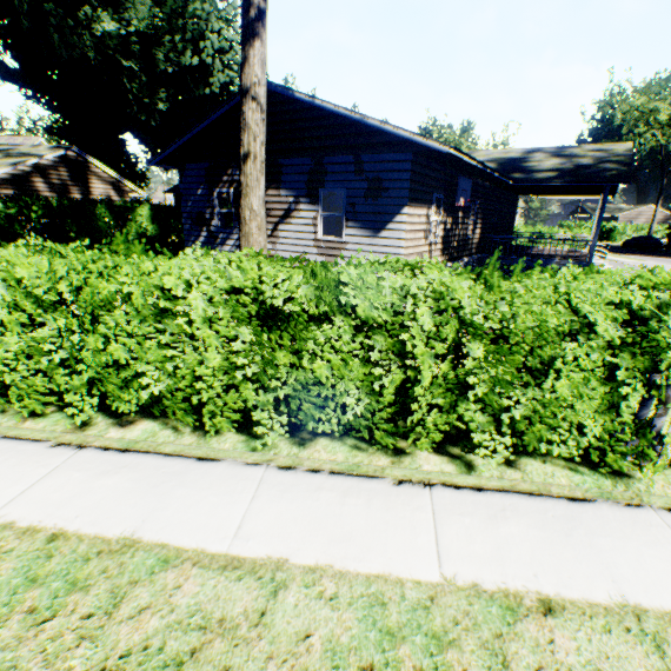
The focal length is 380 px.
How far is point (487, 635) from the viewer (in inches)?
99.6

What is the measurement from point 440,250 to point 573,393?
10940mm

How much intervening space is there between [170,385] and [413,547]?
3217 mm

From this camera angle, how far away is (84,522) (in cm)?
340

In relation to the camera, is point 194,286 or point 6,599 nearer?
point 6,599

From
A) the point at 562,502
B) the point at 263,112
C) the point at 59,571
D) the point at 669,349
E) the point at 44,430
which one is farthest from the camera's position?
the point at 263,112

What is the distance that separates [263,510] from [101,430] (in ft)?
9.16

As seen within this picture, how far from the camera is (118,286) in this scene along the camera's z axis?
4.30 m

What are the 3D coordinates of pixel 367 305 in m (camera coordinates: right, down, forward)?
(0.35, -0.32, 4.01)

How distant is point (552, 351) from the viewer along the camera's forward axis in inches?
155

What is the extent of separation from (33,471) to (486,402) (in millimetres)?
4945

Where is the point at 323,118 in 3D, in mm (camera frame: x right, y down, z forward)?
(-368, -6635, 11643)

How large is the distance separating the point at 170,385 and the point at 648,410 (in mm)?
5588

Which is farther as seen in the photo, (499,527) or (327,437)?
(327,437)

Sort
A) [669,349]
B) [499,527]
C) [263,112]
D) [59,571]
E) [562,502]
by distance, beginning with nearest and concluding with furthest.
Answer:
1. [59,571]
2. [499,527]
3. [562,502]
4. [669,349]
5. [263,112]

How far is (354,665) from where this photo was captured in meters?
2.34

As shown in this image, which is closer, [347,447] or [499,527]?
[499,527]

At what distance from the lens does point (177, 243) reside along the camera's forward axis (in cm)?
2139

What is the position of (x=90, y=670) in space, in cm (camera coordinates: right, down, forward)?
(-150, 205, 230)

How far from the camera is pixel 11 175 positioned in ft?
61.4

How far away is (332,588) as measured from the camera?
9.31ft

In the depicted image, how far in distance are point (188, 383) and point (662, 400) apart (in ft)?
18.1

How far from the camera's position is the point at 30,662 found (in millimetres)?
2337
